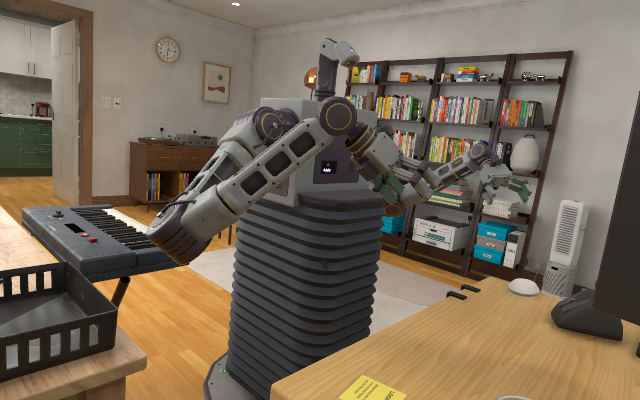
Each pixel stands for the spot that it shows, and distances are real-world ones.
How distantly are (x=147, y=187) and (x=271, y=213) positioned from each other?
3.878 m

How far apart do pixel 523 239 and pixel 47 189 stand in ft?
18.698

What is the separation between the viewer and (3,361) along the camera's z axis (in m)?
0.513

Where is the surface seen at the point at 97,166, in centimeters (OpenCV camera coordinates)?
(-252.0, -37.9, 458.2)

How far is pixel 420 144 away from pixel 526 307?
303.4cm

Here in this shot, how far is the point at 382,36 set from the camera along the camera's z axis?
431.1 centimetres

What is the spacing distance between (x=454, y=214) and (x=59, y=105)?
465.2 centimetres

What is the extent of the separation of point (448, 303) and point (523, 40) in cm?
317.8

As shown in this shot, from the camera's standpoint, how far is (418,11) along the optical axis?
398.7cm

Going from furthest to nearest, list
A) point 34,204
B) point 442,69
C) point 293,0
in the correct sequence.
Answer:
point 34,204, point 293,0, point 442,69

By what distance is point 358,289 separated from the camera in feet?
3.941

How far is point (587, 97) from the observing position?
308.1cm

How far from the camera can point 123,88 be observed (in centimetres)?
462.7

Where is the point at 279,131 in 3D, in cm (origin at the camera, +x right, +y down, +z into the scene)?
(-10.3, -17.5, 103.2)

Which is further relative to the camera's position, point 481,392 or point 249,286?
point 249,286

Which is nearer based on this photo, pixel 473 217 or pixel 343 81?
pixel 473 217

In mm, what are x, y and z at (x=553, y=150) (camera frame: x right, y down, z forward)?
(1880, -398, 3257)

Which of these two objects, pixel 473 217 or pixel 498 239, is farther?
pixel 473 217

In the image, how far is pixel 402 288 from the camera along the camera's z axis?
121.65 inches

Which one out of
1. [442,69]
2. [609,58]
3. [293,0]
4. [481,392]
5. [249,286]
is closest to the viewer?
[481,392]

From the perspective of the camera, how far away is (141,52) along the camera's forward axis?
4.695m

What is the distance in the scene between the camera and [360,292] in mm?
1219

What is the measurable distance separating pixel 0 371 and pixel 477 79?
385.1 centimetres
